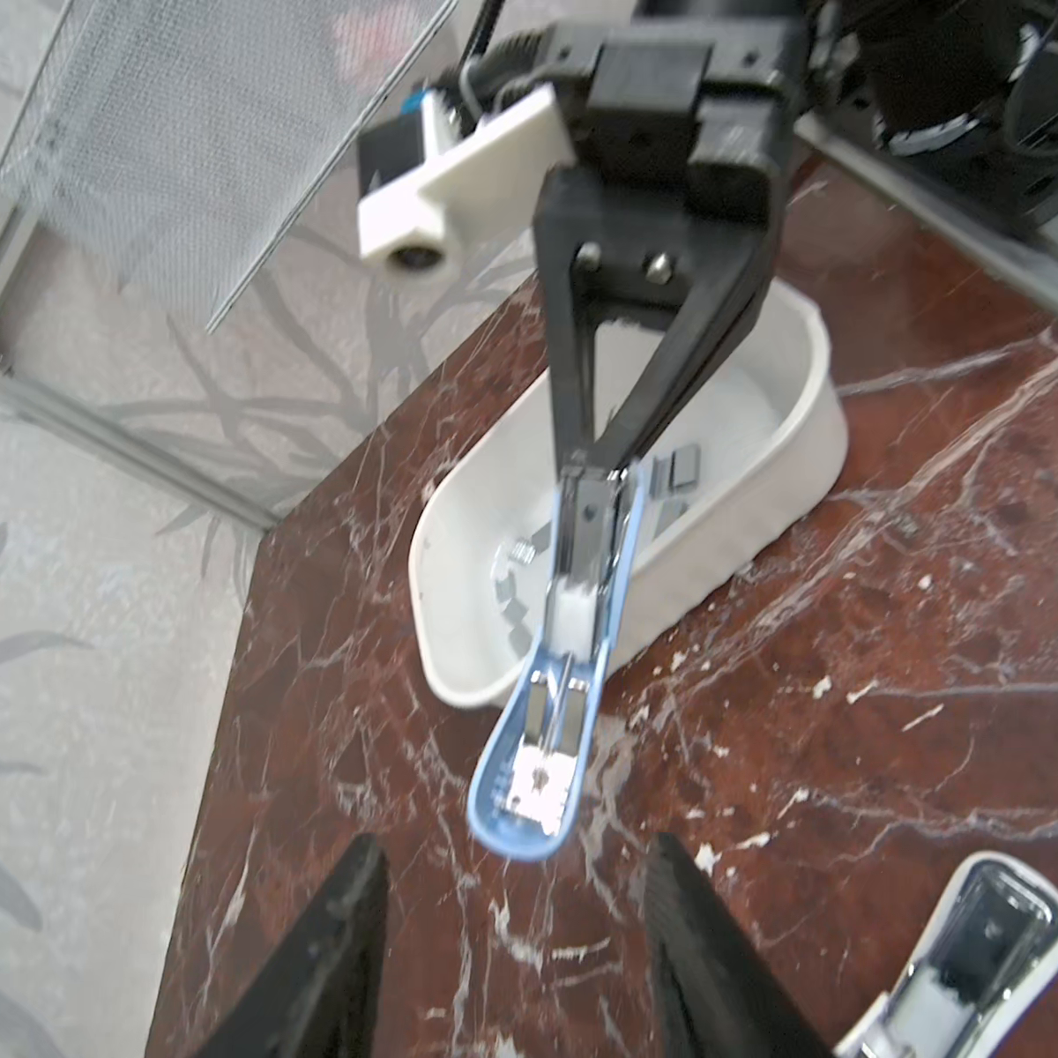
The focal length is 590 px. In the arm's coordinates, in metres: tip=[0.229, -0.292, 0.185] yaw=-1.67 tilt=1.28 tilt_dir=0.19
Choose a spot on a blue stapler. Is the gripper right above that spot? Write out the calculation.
Blue stapler: at (542, 741)
Going straight down, the gripper lands at: (885, 963)
Offset right in the image ≈ -0.029 m
Offset up in the image ≈ 0.039 m
Image right, in the arm's axes = (cos(yaw), sin(yaw)) = (cos(-1.67), sin(-1.67)) = (-0.099, -0.995)
Image up, in the arm's axes = (-sin(yaw), cos(yaw)) = (0.995, -0.099)
Move = offset right × image right + offset up × image up = -0.029 × (-0.099, -0.995) + 0.039 × (0.995, -0.099) = (0.042, 0.025) m
New position = tip + move = (0.229, -0.292) + (0.042, 0.025) = (0.271, -0.267) m
Length of the move = √(0.042² + 0.025²) = 0.049 m
Lined up (within 0.02 m)? 0.049 ≥ 0.02, so no
